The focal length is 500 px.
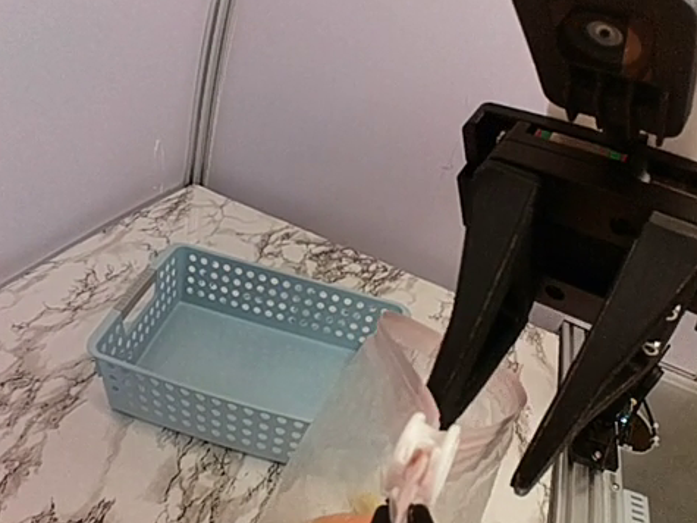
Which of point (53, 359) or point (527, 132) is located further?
point (53, 359)

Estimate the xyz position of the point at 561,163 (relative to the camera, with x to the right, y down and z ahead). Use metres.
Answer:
(0.063, -0.030, 0.137)

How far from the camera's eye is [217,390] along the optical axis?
50.7 cm

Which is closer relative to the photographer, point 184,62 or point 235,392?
point 235,392

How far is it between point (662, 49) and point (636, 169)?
0.057 m

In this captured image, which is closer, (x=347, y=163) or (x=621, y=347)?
(x=621, y=347)

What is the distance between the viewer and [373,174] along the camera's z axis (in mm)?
800

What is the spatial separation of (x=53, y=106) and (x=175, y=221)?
28.2cm

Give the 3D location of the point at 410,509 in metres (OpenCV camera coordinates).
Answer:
(0.011, 0.047, 0.086)

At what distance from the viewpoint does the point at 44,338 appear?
0.498 m

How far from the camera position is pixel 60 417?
0.421 metres

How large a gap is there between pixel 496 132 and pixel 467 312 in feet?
0.216

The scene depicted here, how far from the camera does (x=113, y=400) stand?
44.0 centimetres

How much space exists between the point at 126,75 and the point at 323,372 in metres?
0.512

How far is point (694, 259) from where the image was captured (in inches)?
4.25

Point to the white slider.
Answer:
(427, 453)

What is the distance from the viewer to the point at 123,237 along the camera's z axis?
0.701 meters

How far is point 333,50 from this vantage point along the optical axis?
29.35 inches
